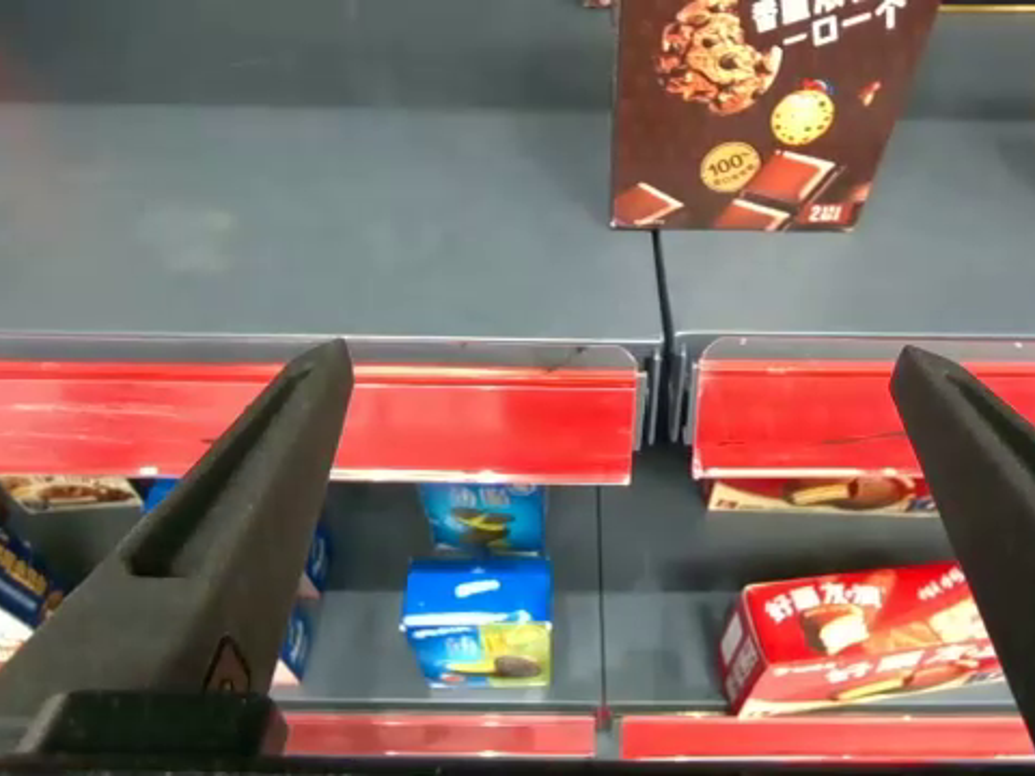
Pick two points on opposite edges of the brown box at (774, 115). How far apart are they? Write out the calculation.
Real span ≈ 8.6 cm
Endpoints: (615, 115), (895, 115)
Apparent span = 895 − 615 = 280 px
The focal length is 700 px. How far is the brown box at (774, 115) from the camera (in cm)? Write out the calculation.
Depth = focal length × real span / apparent span = 700 × 8.6 / 280 = 21.5 cm
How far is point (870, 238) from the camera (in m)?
0.244
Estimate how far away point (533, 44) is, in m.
0.350
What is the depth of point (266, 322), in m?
0.221
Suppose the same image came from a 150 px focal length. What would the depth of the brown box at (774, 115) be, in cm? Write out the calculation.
Depth = focal length × real span / apparent span = 150 × 8.6 / 280 = 4.6 cm
